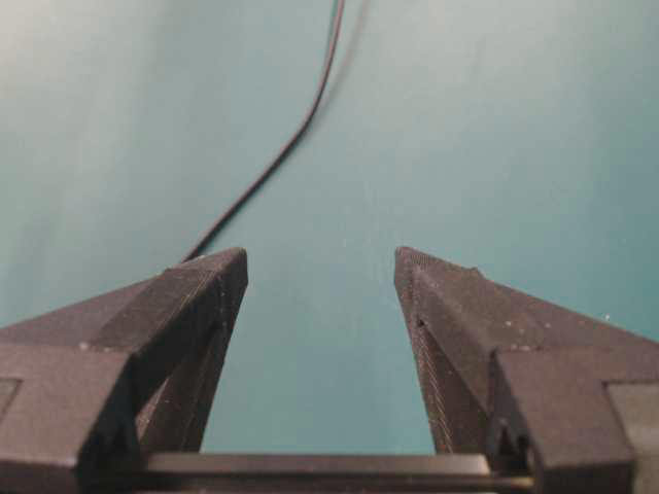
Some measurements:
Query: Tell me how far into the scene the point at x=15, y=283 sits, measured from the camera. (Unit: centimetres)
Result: 29.4cm.
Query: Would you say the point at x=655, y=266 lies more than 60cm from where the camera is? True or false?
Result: False.
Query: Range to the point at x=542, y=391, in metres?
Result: 0.074m.
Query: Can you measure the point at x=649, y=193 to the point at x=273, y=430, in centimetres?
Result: 20.9cm.
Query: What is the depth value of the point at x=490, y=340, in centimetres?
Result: 8.6cm.
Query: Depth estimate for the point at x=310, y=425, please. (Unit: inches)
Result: 10.5in.
